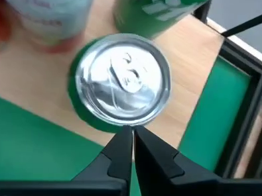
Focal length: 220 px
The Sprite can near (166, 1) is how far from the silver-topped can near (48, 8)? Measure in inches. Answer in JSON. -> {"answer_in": 3.3}
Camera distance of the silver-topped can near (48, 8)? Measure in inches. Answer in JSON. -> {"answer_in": 4.9}
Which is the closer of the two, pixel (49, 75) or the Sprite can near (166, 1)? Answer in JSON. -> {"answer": "Sprite can near (166, 1)"}
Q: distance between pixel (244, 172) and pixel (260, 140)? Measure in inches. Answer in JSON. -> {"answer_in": 2.3}
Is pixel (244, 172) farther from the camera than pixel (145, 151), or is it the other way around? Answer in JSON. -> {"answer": "pixel (244, 172)"}
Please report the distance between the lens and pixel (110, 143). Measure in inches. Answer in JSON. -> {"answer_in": 3.2}
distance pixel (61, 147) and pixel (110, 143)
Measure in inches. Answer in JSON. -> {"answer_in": 8.3}
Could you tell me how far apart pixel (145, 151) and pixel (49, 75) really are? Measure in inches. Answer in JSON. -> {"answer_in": 7.0}
